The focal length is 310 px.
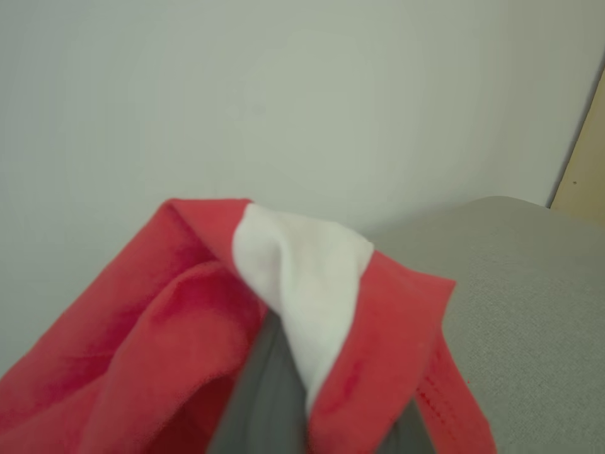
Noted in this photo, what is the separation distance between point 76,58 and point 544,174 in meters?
1.05

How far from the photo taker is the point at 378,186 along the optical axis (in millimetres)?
602

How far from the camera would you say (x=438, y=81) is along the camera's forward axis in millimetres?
525

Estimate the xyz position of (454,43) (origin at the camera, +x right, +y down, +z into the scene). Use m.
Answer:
(0.249, -0.299, 0.495)

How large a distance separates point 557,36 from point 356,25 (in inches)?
18.22

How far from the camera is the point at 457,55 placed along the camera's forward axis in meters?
0.51

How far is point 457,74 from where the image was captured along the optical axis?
530 millimetres

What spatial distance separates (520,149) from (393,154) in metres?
0.39

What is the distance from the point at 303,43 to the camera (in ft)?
1.34

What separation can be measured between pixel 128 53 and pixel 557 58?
78.1 centimetres

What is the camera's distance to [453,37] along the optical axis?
488 millimetres

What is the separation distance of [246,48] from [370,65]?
18.8 centimetres

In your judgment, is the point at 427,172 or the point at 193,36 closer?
the point at 193,36

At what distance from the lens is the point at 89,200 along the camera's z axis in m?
0.41

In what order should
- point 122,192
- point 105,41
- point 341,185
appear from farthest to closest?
point 341,185, point 122,192, point 105,41

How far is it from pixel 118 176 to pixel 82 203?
0.06m

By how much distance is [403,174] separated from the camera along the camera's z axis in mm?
611

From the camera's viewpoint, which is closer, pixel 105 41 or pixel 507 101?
pixel 105 41

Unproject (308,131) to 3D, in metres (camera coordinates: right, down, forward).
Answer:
(0.011, -0.147, 0.480)

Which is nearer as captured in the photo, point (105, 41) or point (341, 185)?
point (105, 41)

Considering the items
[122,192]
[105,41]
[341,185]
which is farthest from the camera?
[341,185]

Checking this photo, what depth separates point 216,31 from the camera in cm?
36.2

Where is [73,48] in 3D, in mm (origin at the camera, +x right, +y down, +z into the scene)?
(-241, -188, 319)
